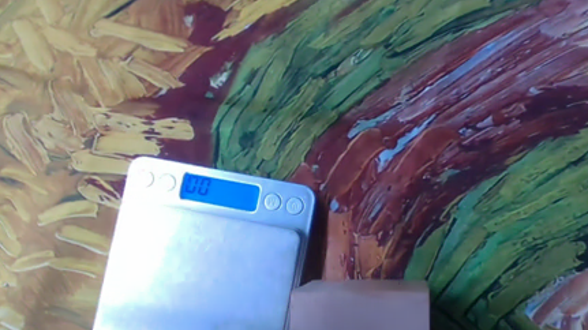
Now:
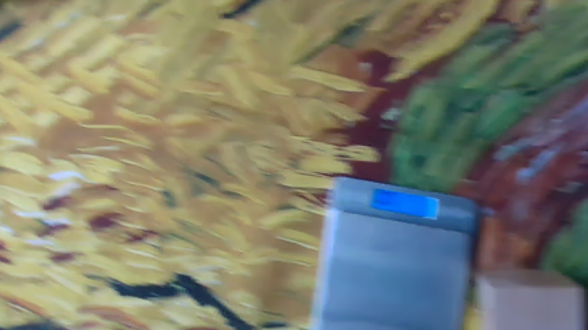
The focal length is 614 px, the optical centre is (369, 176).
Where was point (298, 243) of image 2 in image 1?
[83, 246]
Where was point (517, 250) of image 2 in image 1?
[372, 258]
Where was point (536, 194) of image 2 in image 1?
[399, 183]
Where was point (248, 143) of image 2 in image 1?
[37, 117]
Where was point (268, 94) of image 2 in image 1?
[66, 55]
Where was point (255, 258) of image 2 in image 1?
[28, 265]
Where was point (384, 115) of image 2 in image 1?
[206, 81]
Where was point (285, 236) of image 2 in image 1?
[68, 236]
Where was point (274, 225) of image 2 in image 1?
[57, 222]
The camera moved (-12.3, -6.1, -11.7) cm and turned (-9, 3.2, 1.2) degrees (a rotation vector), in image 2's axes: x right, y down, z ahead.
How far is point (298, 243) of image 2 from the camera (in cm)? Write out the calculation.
Same point in image 1: (83, 246)
Lens distortion: small
Corrected for the turn = (83, 246) rotated by (9, -3.2, -1.2) degrees = (43, 156)
Shift in x = 43 - 298 = -255 px
Pixels from centre = 43 - 369 = -326 px
Depth = (focal length × move right - pixels from centre × move ahead) / shift = (614 × (-12.3) - (-326) × (-11.7)) / (-255) = (-7552.2 - 3814.2) / (-255) = -11366.4 / (-255) = 44.6 cm
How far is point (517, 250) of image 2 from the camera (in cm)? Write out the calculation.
Same point in image 1: (372, 258)
Lens distortion: small
Corrected for the turn = (372, 258) rotated by (9, -3.2, -1.2) degrees = (338, 161)
Shift in x = 338 - 517 = -179 px
Pixels from centre = 338 - 369 = -31 px
Depth = (focal length × move right - pixels from centre × move ahead) / shift = (614 × (-12.3) - (-31) × (-11.7)) / (-179) = (-7552.2 - 362.7) / (-179) = -7914.9 / (-179) = 44.2 cm
